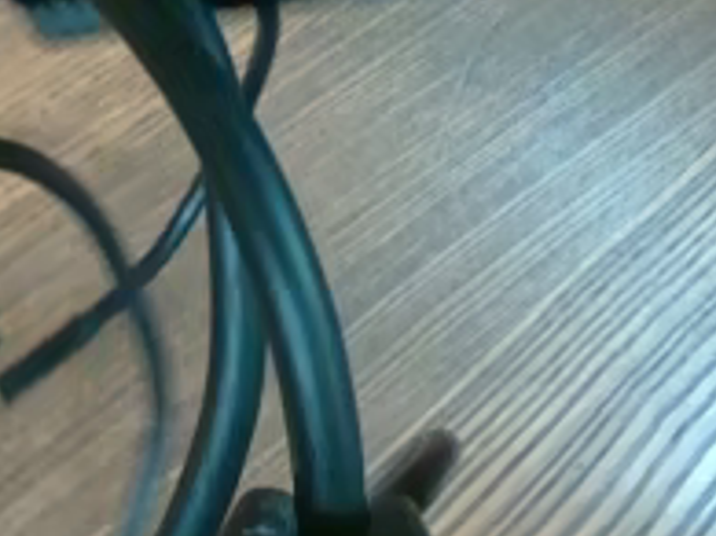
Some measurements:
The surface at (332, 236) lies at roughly 37.5 cm from the camera.
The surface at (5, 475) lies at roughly 33.3 cm from the camera.
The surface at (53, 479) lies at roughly 33.7 cm from the camera.
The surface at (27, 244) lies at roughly 34.7 cm from the camera.
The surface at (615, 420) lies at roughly 39.0 cm from the camera.
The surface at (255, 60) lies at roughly 37.7 cm from the camera.
